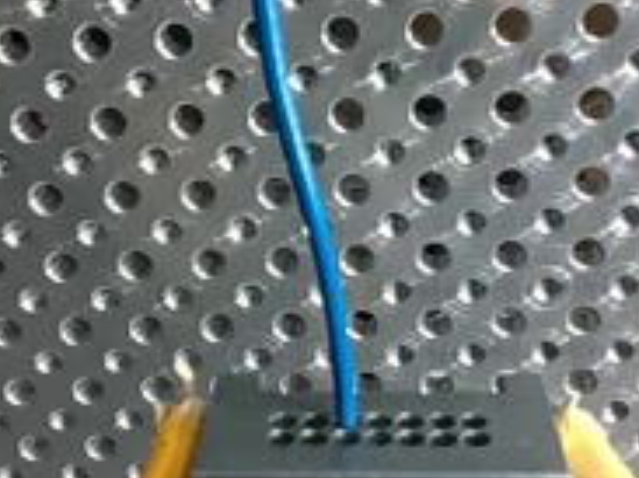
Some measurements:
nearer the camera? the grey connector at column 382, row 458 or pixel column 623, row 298 grey connector at column 382, row 458
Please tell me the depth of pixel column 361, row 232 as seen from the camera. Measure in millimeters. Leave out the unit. 275
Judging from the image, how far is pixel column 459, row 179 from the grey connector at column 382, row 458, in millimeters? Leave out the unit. 163
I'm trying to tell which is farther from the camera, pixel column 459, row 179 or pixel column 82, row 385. pixel column 82, row 385
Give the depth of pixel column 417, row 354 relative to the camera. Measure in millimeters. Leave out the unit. 289
